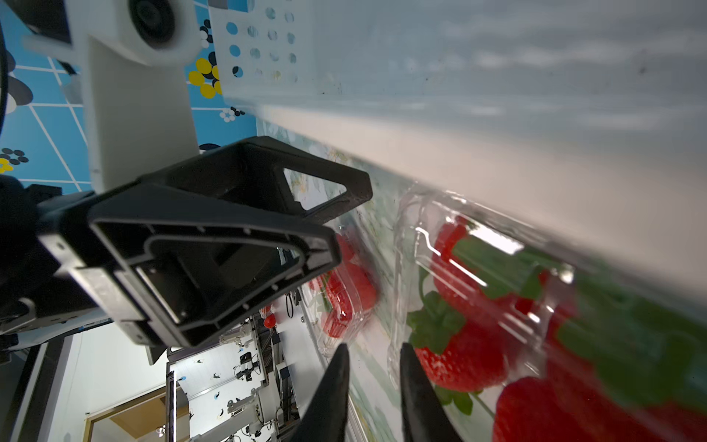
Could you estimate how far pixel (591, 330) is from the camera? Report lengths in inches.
Somewhere near 3.2 inches.
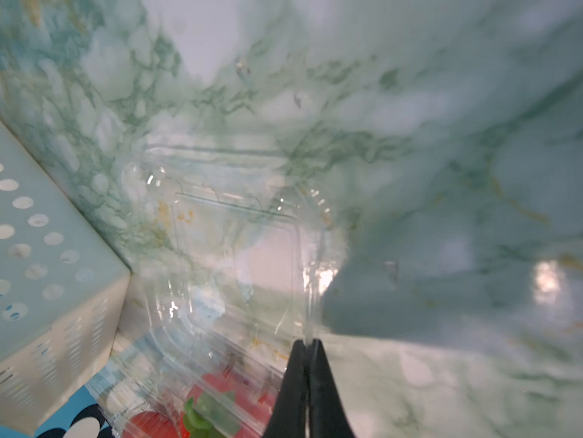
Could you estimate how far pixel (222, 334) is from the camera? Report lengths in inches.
Somewhere near 5.5 inches.
